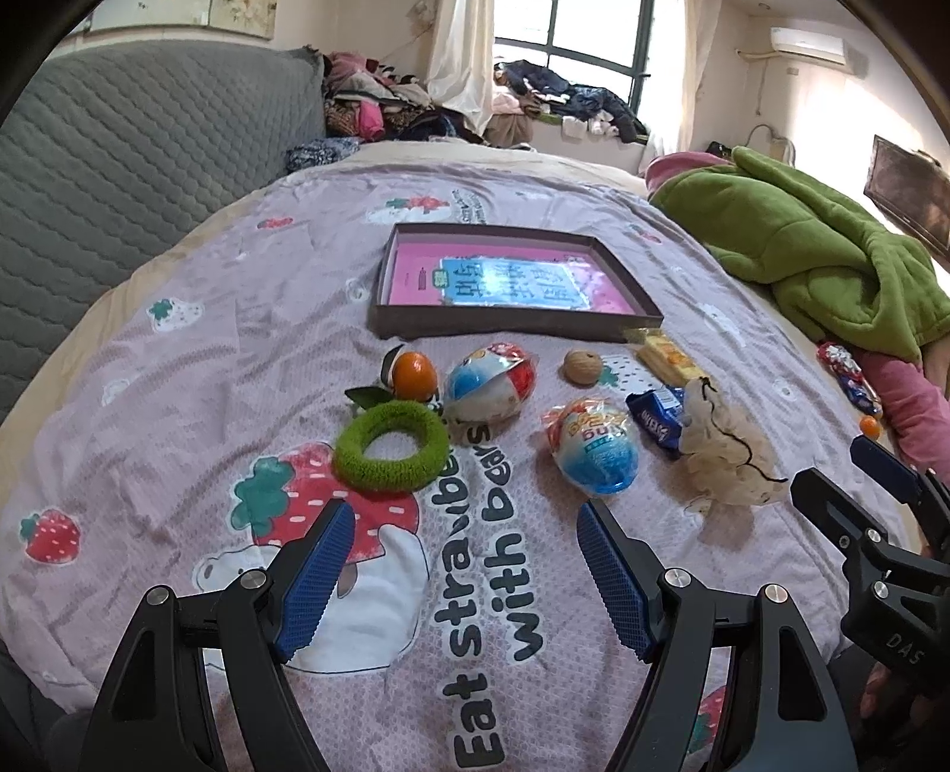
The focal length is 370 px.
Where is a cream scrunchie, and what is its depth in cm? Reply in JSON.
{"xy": [722, 461], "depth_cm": 19.7}
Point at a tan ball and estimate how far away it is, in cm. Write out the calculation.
Location: (580, 367)
Endpoints: (577, 386), (586, 350)
Span in the image = sqrt((586 - 577)^2 + (386 - 350)^2) = 37 px
Real span: about 3.0 cm
Depth = focal length * real span / span in the image = 370 * 3.0 / 37 = 30.0 cm
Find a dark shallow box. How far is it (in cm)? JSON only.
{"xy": [380, 285], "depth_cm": 34.3}
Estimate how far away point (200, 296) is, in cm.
35.3
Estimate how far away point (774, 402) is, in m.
0.300
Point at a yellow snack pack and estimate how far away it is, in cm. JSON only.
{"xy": [668, 357], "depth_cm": 30.4}
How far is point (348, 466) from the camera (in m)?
0.210
